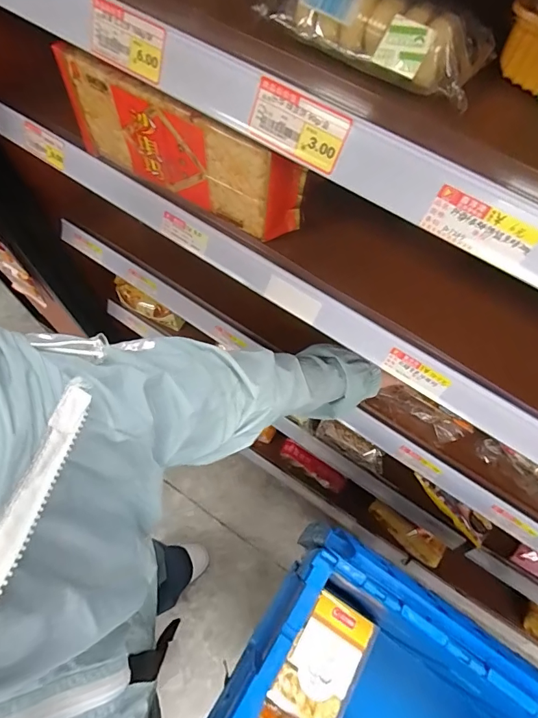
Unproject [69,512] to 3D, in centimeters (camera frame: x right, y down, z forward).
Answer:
(-11.7, 8.8, 26.4)

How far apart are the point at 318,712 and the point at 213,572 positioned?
76.3cm

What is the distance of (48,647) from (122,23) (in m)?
0.391

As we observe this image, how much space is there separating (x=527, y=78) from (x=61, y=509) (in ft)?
1.308

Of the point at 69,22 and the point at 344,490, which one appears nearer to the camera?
the point at 69,22

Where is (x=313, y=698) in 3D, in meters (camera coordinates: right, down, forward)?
(0.055, 0.409, 0.569)

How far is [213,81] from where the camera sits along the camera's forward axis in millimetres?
281

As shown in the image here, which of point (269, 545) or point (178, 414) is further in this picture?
point (269, 545)

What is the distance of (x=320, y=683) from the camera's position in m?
0.572

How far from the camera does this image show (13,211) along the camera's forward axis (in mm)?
745

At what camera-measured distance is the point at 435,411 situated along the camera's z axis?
1.951 feet

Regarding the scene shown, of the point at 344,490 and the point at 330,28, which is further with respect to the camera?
the point at 344,490

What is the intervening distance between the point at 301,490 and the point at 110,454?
3.309 feet

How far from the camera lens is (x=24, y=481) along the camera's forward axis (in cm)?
20.8

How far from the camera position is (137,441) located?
10.97 inches

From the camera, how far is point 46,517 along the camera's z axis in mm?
241

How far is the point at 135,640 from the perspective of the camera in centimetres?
44.1

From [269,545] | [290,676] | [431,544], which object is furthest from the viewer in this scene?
[269,545]

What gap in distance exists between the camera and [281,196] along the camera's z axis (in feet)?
1.318

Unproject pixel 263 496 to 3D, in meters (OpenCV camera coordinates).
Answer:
(-0.017, 0.409, 1.346)

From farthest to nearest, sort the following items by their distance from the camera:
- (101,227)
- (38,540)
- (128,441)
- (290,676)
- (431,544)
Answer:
1. (431,544)
2. (101,227)
3. (290,676)
4. (128,441)
5. (38,540)

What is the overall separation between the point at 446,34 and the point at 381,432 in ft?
1.639

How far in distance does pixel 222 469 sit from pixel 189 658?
471mm
